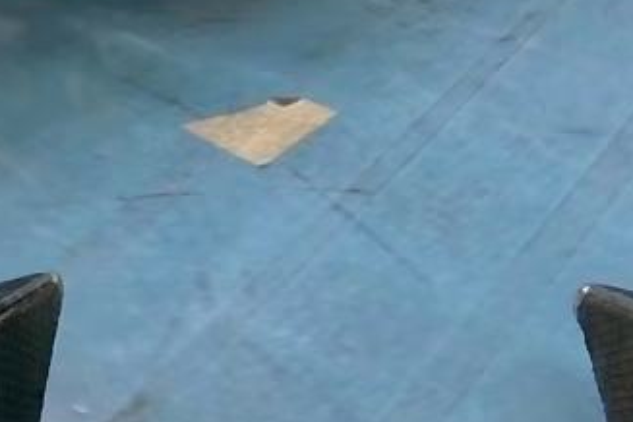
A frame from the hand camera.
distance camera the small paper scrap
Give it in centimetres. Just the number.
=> 18.0
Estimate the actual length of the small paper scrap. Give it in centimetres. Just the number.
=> 2.8
